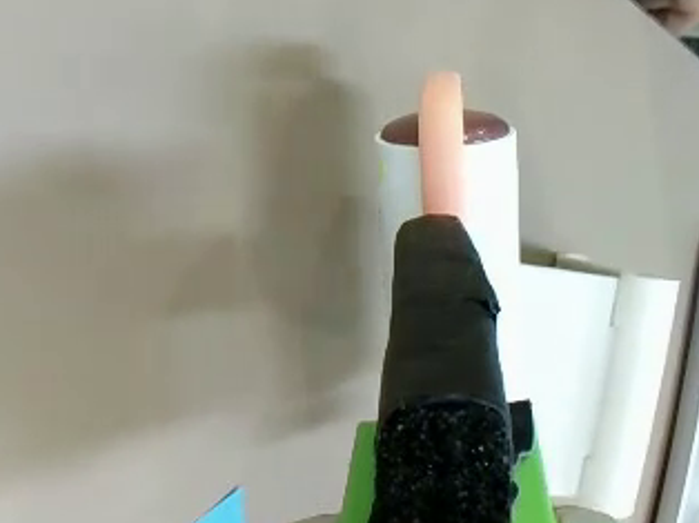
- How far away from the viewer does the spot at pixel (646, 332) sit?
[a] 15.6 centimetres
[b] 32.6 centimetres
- b
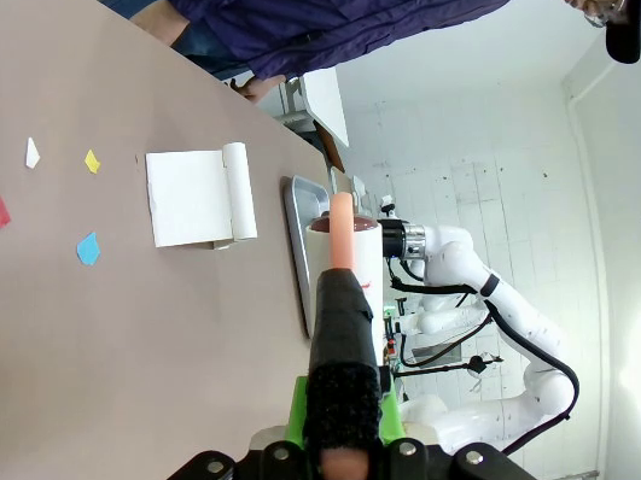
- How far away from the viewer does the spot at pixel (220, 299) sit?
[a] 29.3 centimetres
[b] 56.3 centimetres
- b
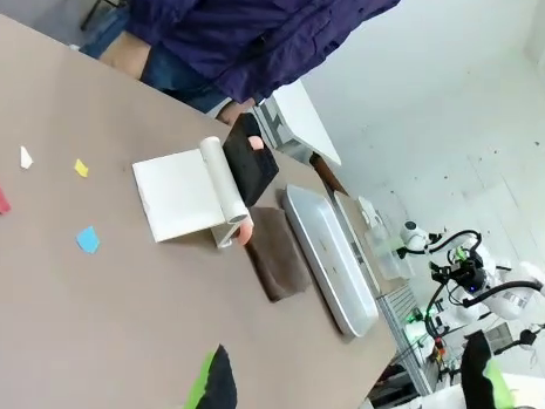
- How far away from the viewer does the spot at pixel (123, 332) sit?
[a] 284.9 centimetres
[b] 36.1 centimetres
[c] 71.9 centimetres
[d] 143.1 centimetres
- b
